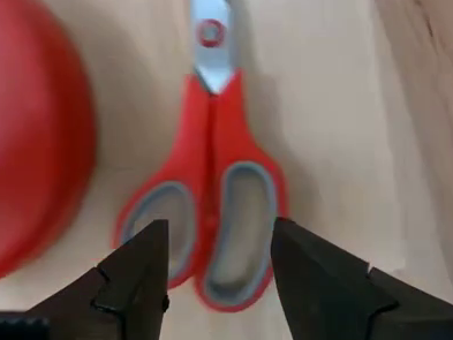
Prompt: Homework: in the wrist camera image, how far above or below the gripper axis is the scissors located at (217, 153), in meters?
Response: 0.01m up.

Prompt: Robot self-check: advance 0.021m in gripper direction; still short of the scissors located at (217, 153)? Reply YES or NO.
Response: YES.

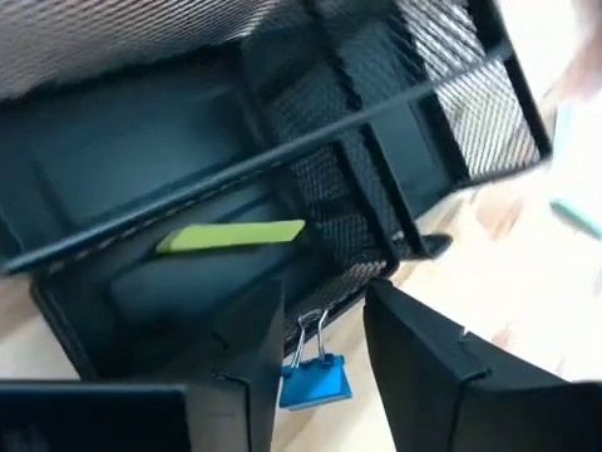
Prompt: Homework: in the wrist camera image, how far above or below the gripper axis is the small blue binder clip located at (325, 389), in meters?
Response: 0.01m down.

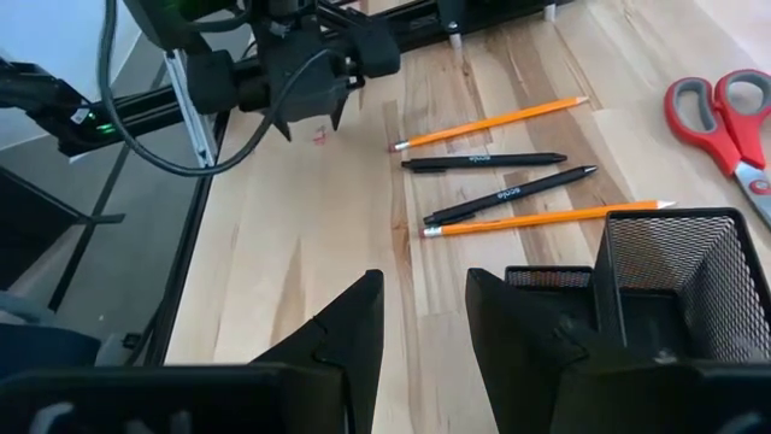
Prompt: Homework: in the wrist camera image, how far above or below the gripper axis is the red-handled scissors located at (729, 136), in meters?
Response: 0.01m up.

